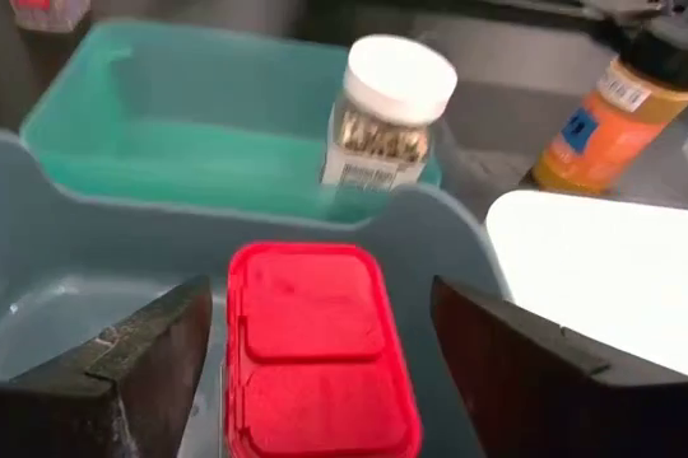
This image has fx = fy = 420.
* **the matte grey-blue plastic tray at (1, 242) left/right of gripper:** left
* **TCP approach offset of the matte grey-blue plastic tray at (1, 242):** 6.1cm
